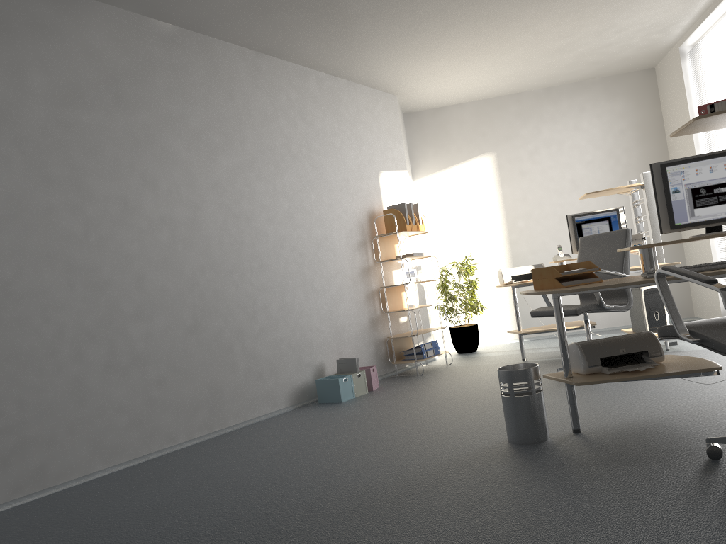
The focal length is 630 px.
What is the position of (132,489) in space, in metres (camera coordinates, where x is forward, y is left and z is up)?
(3.28, 1.20, -1.14)

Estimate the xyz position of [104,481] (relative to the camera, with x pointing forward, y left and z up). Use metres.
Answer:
(3.55, 1.46, -1.18)

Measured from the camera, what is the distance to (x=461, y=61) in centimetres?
625

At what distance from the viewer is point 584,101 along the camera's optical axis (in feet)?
24.6

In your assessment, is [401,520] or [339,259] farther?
[339,259]

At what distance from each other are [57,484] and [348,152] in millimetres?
3887

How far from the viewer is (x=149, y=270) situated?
164 inches

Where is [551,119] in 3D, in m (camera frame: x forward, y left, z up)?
(7.57, -2.28, 1.84)

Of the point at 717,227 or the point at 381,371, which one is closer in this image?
the point at 717,227

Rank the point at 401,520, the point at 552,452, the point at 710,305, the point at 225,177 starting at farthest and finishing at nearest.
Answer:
the point at 710,305 > the point at 225,177 > the point at 552,452 > the point at 401,520

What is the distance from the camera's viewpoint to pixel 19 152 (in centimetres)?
358

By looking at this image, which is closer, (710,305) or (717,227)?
(717,227)

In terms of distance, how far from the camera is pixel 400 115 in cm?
738

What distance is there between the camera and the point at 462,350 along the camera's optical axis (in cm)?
713

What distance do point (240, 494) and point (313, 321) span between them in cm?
256

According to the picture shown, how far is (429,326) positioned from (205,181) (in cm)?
326

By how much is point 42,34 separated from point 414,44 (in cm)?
309

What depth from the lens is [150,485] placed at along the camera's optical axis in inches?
131

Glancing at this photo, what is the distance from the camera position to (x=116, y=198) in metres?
4.04

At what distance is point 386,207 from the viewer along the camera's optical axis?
659 centimetres

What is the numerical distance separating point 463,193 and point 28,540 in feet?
19.9

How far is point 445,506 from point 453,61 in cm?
488

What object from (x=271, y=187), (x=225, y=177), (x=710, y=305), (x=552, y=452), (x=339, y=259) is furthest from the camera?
(x=710, y=305)
